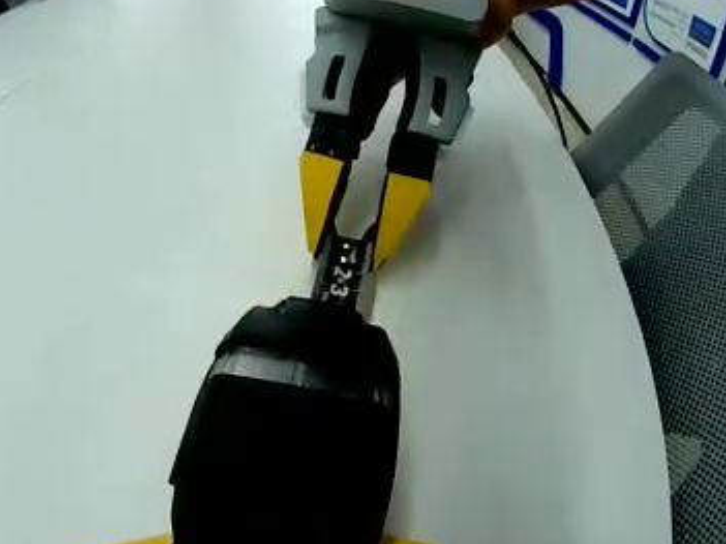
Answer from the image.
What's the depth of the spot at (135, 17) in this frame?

21.5 in.

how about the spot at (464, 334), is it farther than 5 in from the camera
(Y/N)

Y.

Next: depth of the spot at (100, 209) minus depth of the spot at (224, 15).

-12.3 in.

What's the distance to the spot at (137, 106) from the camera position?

12.6 in.

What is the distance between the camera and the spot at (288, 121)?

12.5 in.

